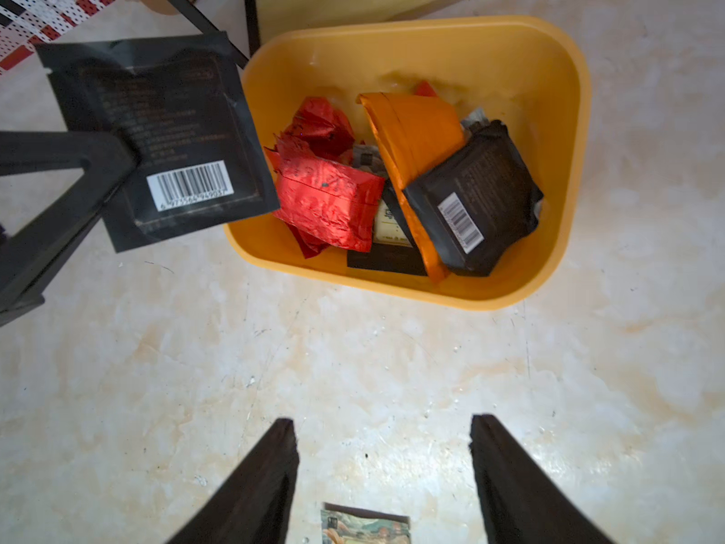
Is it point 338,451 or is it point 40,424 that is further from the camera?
point 40,424

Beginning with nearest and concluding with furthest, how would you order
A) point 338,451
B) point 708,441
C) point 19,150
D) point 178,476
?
1. point 19,150
2. point 708,441
3. point 338,451
4. point 178,476

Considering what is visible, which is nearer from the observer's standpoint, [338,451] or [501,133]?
[501,133]

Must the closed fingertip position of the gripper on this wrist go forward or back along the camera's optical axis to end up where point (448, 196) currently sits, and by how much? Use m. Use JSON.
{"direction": "forward", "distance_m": 0.103}

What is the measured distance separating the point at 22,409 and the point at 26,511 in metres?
0.12

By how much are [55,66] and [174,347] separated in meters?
0.28

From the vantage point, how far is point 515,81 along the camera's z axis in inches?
8.22

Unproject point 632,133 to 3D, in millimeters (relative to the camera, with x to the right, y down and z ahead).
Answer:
(194, -92, 206)

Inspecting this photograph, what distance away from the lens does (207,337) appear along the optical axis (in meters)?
0.34

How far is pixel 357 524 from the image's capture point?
10.40 inches

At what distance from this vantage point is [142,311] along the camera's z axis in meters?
0.37

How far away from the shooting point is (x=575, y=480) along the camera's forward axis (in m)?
0.21

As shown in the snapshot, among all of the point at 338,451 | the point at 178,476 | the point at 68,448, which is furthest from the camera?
the point at 68,448

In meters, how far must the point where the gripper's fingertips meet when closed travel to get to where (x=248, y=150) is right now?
0.14

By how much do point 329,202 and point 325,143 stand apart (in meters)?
0.06

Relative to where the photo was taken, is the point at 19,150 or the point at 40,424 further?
the point at 40,424

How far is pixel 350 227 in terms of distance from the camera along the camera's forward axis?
0.730 feet

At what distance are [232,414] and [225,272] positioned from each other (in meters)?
0.14

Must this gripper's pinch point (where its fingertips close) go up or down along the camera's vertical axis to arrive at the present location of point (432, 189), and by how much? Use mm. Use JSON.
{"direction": "up", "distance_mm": 100}

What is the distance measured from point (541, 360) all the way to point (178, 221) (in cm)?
24.9

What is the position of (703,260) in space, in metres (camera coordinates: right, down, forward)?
(0.228, -0.007, 0.189)

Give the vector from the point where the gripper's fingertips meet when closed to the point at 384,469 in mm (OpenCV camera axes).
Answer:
(13, 107, 165)

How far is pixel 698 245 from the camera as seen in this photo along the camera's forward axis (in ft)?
0.62

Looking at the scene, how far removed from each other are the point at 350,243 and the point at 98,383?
1.255 feet

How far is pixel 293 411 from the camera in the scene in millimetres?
295

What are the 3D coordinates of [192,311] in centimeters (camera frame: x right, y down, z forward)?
(-18.4, 4.0, 34.5)

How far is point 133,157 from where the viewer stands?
0.15 meters
